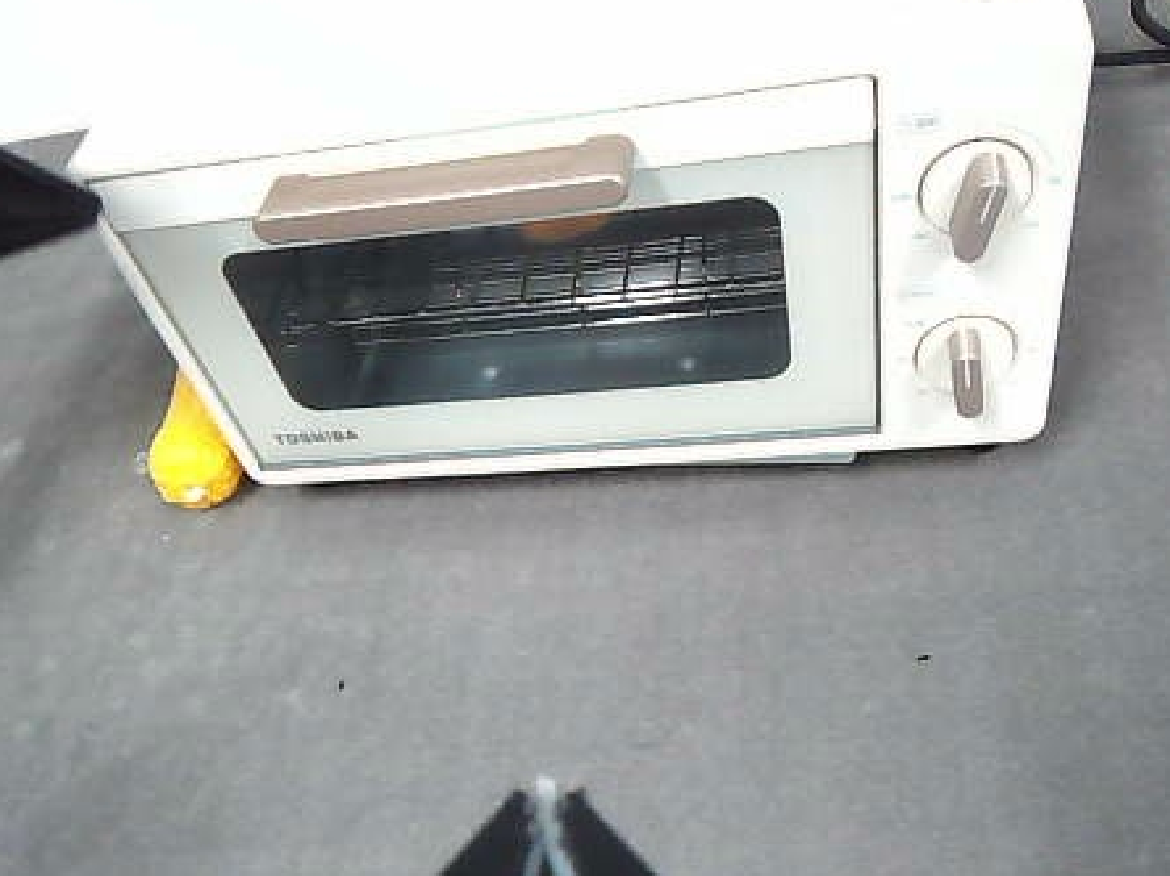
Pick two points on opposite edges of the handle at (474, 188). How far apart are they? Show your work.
Actual span: about 13.1 cm
Opposite edges: (257, 217), (630, 169)
Span in the image = sqrt((630 - 257)^2 + (217 - 169)^2) = 376 px
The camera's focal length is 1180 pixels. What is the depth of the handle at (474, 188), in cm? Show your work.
Distance from the camera = focal length * actual span / span in the image = 1180 * 13.1 / 376 = 41.1 cm
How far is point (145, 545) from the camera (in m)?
0.595
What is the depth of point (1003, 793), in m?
0.431
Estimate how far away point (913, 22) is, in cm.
37.6
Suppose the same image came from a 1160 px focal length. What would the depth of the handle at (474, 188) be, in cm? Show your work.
Distance from the camera = focal length * actual span / span in the image = 1160 * 13.1 / 376 = 40.4 cm
